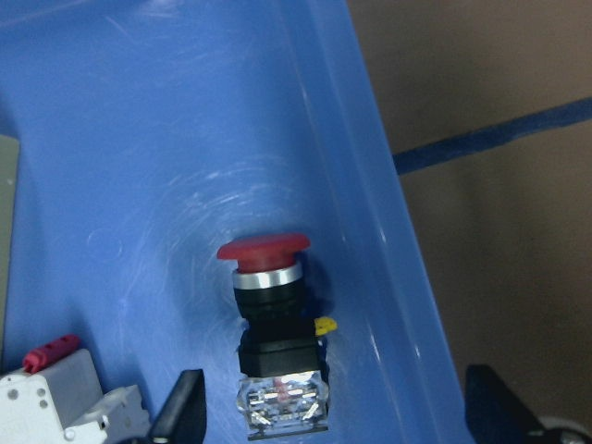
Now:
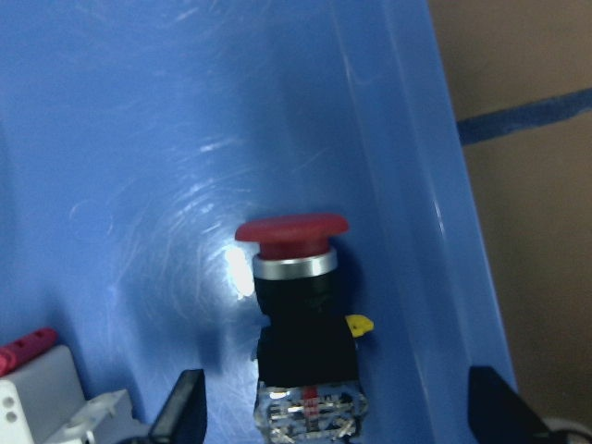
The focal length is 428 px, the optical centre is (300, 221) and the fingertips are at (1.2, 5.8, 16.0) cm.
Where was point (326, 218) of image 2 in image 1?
[291, 238]
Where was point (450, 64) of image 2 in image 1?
[397, 102]
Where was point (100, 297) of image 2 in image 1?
[113, 308]
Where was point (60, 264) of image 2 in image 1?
[80, 281]
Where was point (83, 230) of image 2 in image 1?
[98, 253]
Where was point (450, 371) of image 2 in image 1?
[404, 361]
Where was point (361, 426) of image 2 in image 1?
[328, 408]
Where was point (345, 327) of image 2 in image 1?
[309, 326]
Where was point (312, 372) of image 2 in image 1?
[283, 365]
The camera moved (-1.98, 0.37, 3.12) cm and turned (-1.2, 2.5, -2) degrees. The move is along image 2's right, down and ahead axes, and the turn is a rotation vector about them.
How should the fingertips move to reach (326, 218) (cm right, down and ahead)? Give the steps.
Match in image 1: (291, 238)
Lens distortion: small
Corrected for the turn = (291, 238) rotated by (1.2, -2.5, 2) degrees = (272, 228)
Parallax in x = 272 - 326 = -54 px
Pixels from centre = 272 - 300 = -28 px
Depth = (focal length * move right - pixels from centre * move ahead) / parallax = (428 * (-1.98) - (-28) * 3.12) / (-54) = (-847.44 - (-87.36)) / (-54) = -760.08 / (-54) = 14.1 cm
Right of the camera = (x - centre x) * depth / focal length = (326 - 300) * 14.1 / 428 = 0.9 cm
Down from the camera = (y - centre y) * depth / focal length = (218 - 221) * 14.1 / 428 = -0.1 cm
From the fingertips = (right, down, depth) - fingertips = (0.9, -0.1, 14.1) - (1.2, 5.8, 16.0) = (-0.3, -5.9, -1.9) cm
Between the fingers? no
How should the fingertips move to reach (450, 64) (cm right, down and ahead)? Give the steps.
Match in image 1: (397, 102)
Lens distortion: small
Corrected for the turn = (397, 102) rotated by (1.2, -2.5, 2) degrees = (382, 97)
Parallax in x = 382 - 450 = -68 px
Pixels from centre = 382 - 300 = 82 px
Depth = (focal length * move right - pixels from centre * move ahead) / parallax = (428 * (-1.98) - 82 * 3.12) / (-68) = (-847.44 - 255.84) / (-68) = -1103.28 / (-68) = 16.2 cm
Right of the camera = (x - centre x) * depth / focal length = (450 - 300) * 16.2 / 428 = 5.7 cm
Down from the camera = (y - centre y) * depth / focal length = (64 - 221) * 16.2 / 428 = -5.9 cm
From the fingertips = (right, down, depth) - fingertips = (5.7, -5.9, 16.2) - (1.2, 5.8, 16.0) = (4.5, -11.7, 0.2) cm
Between the fingers? no
